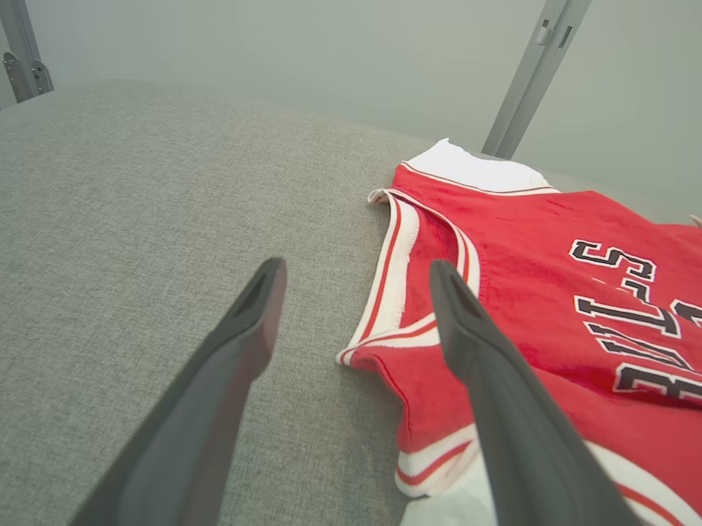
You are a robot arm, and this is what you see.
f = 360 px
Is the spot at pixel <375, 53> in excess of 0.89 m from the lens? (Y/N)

N

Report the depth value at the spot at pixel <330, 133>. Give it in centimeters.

It's roughly 38.3 cm from the lens.

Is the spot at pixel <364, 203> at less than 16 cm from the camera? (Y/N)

N

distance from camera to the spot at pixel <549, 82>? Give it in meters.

Roughly 0.654 m.

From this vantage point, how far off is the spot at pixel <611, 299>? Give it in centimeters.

Depth: 22.5 cm.

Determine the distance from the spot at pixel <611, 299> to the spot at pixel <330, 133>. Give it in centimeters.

Somewhere around 29.5 cm.

